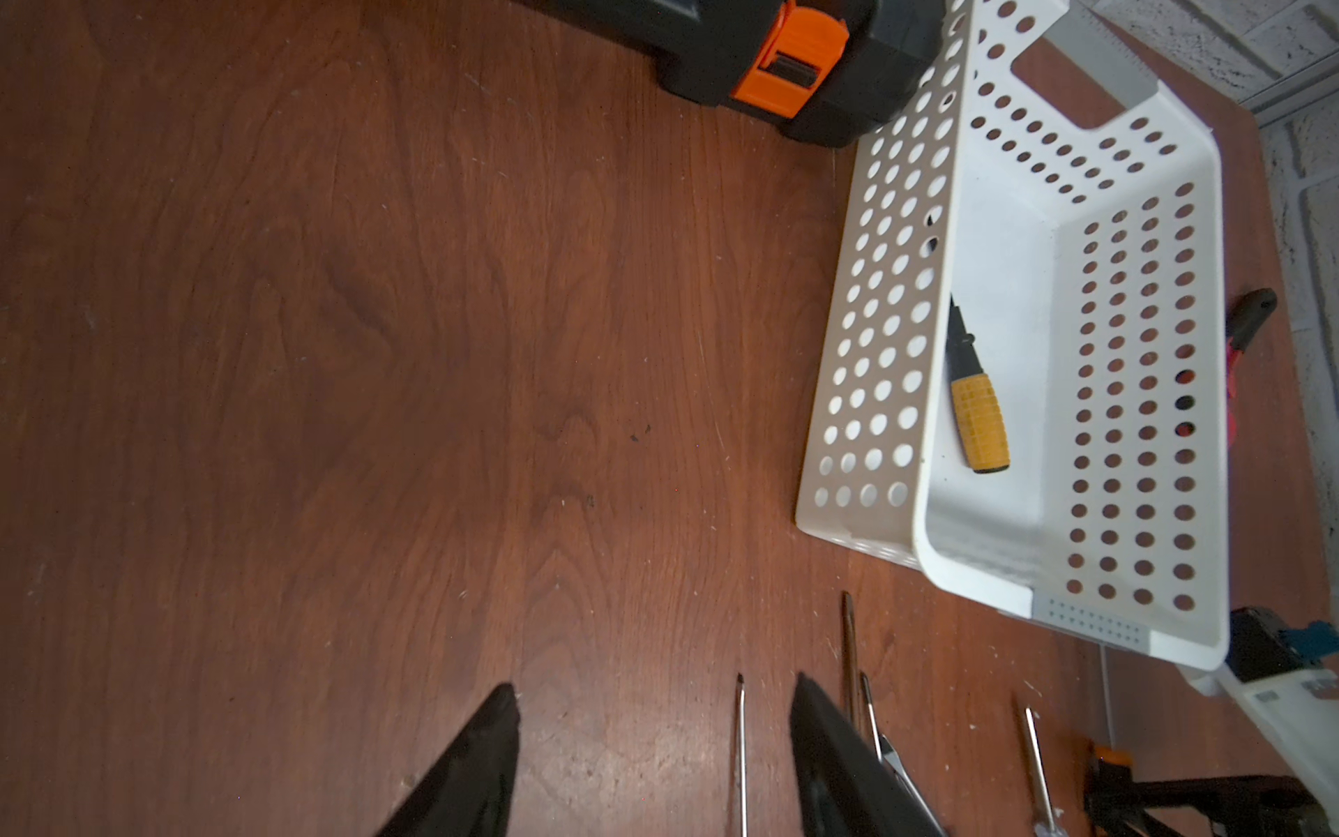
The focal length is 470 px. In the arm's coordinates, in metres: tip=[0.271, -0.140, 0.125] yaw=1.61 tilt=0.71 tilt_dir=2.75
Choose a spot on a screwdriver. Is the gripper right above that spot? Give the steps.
Screwdriver: pixel (978, 413)
Where the gripper would land: (561, 602)
Error right in the image ≈ 0.240 m
Error up in the image ≈ 0.089 m
Image right, in the arm's axes = (cos(yaw), sin(yaw)) = (cos(1.61), sin(1.61)) = (-0.039, 0.999)
Image up, in the arm's axes = (-sin(yaw), cos(yaw)) = (-0.999, -0.039)
Move = error right × image right + error up × image up = 0.240 × (-0.039, 0.999) + 0.089 × (-0.999, -0.039) = (-0.098, 0.236) m
Goal = tip + move = (0.271, -0.140) + (-0.098, 0.236) = (0.173, 0.096) m
Distance to move = √((-0.098)² + 0.236²) = 0.256 m
Lined up (within 0.02 m)? 0.256 ≥ 0.02, so no
